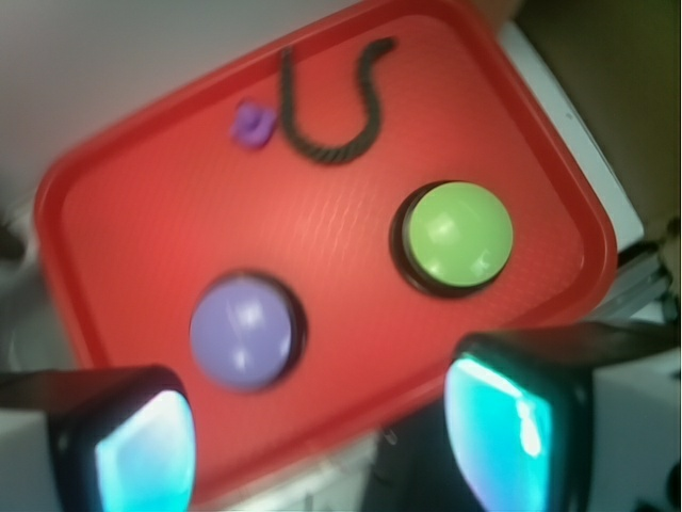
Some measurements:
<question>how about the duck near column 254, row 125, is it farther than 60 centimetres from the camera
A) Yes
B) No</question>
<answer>B</answer>
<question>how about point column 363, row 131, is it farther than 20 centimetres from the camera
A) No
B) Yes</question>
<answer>B</answer>
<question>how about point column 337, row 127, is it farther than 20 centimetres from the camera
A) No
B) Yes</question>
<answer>B</answer>
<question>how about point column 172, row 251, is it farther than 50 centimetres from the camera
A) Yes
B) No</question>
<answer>B</answer>
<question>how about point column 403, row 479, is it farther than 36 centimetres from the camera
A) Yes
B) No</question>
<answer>B</answer>
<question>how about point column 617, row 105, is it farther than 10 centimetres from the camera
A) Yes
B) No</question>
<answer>A</answer>
